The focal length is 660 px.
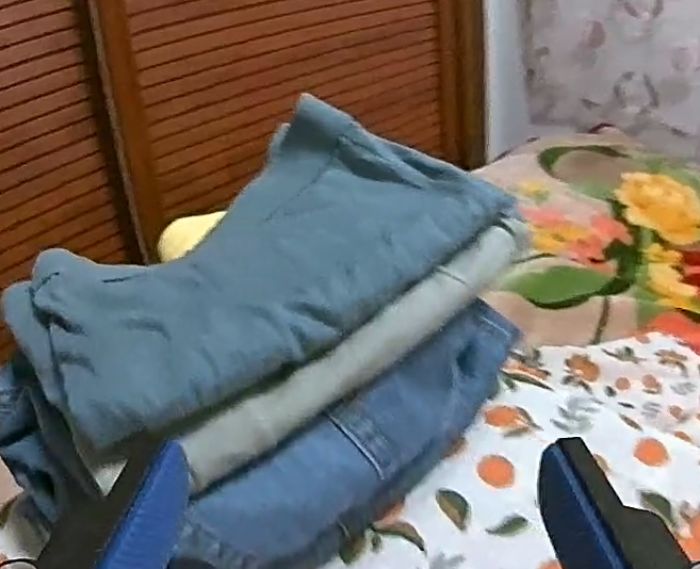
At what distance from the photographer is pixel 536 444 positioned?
0.321m

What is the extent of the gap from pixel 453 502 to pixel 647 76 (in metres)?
1.933

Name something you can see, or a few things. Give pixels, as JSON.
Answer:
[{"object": "yellow plush toy", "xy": [193, 231]}]

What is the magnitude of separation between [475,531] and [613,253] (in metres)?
0.789

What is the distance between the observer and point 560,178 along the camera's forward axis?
1.186 meters

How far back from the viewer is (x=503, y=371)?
37.0cm

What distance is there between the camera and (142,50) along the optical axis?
844mm

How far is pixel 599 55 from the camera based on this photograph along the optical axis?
1951 millimetres

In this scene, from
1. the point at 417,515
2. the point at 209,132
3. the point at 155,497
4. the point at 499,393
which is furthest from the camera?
the point at 209,132

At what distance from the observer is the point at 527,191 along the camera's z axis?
1141 mm

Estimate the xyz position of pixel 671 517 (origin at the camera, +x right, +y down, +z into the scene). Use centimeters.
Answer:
(14.9, 10.9, 27.0)

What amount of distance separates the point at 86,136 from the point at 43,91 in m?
0.095

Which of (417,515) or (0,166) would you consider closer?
(417,515)

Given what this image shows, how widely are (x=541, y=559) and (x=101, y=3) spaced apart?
0.818 m

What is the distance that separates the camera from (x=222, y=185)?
1.013 metres

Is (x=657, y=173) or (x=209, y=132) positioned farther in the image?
(x=657, y=173)

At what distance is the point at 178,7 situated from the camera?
858 mm

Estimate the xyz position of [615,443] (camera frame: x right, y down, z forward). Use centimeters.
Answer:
(13.6, 8.2, 31.4)
